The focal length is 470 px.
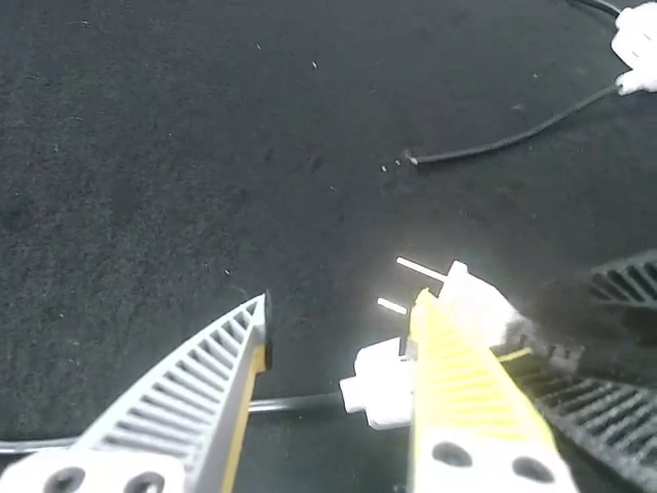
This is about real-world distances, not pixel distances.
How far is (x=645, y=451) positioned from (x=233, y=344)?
8.5 cm

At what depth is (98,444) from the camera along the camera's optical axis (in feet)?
0.244

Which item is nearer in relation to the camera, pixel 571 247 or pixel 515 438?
pixel 515 438

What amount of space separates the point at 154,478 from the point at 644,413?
0.312 ft

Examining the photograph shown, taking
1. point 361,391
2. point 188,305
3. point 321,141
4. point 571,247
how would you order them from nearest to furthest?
point 361,391 → point 188,305 → point 571,247 → point 321,141

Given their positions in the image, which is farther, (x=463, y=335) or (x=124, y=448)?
(x=463, y=335)

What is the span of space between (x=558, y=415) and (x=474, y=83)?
0.767 feet

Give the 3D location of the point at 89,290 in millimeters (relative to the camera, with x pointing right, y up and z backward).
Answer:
(-97, -22, -202)

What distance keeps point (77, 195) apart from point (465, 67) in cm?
23.9

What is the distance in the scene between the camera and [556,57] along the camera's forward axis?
1.003 feet

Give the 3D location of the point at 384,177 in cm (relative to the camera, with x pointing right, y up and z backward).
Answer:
(3.6, 3.3, -24.7)

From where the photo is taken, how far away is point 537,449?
72 millimetres

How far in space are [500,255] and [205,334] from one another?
0.165 m

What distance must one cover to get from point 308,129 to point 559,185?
13.8 cm

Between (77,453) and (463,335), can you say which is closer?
(77,453)

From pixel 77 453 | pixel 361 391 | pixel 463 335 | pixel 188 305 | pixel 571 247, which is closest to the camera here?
pixel 77 453

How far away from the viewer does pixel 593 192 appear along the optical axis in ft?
0.810

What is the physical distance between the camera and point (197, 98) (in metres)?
0.268

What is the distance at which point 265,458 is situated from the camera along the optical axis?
0.172 m

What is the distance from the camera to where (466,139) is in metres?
0.265

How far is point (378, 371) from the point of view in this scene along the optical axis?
0.174 meters

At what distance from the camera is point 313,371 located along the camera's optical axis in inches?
7.48

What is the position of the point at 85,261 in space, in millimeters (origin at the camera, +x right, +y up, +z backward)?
(-103, -10, -209)
